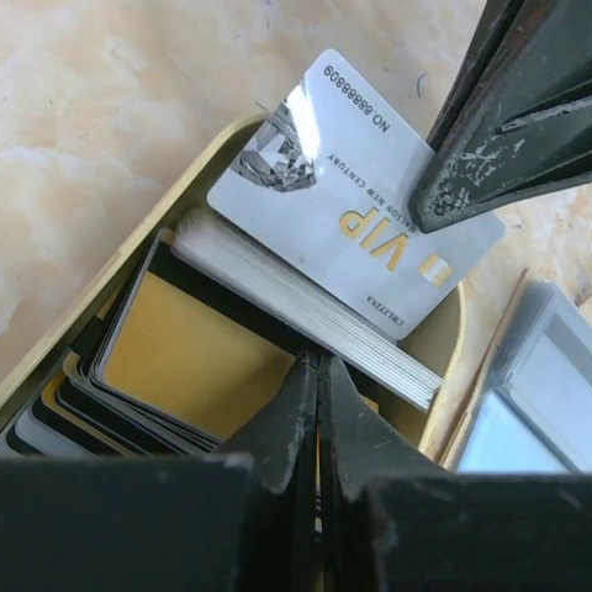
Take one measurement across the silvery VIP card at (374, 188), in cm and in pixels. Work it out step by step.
Actual size ≈ 5.2 cm
Endpoints: (304, 273), (419, 135)
Size in pixels = √((419 − 304)² + (273 − 135)²) = 180 px
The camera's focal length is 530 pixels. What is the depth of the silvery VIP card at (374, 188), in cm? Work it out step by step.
Distance from the camera = focal length × actual size ÷ size in pixels = 530 × 5.2 ÷ 180 = 15.3 cm
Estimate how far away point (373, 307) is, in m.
0.17
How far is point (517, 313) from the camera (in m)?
0.26
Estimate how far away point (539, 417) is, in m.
0.23
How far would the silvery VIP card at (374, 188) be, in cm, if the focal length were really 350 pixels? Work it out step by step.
Distance from the camera = focal length × actual size ÷ size in pixels = 350 × 5.2 ÷ 180 = 10.1 cm
